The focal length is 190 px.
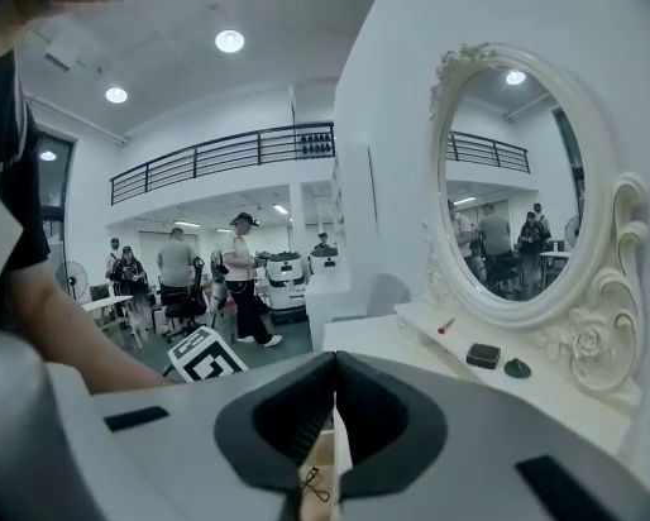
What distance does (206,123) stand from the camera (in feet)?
11.476

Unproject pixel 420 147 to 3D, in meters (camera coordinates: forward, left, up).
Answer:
(0.652, -0.382, 0.461)

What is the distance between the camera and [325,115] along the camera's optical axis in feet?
12.850

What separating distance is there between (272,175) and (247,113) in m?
1.851

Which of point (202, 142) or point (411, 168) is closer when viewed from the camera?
point (411, 168)

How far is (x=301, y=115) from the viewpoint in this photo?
389.0 centimetres

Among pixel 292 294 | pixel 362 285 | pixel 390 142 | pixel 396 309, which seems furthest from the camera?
pixel 292 294

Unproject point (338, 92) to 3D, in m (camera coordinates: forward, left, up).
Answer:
(2.386, -0.176, 2.597)

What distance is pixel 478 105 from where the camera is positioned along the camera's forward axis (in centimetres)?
32.2

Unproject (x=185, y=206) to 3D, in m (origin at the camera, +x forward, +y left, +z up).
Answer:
(3.706, 3.153, 1.203)

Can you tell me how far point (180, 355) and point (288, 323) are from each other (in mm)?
2751

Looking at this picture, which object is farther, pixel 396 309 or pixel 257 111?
pixel 257 111

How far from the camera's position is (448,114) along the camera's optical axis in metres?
0.425

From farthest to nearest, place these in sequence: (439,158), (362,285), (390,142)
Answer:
1. (362,285)
2. (390,142)
3. (439,158)

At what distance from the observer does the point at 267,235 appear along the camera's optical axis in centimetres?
542.4

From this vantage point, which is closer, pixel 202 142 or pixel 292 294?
pixel 292 294

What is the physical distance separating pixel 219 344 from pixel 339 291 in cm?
126.5

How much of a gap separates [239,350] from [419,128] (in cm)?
262.1

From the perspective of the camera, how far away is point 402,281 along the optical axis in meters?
1.002

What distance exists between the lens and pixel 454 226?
21.13 inches

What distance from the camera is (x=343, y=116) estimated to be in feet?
7.436

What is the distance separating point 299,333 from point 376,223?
1790 mm

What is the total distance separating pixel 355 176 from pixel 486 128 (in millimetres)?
1105
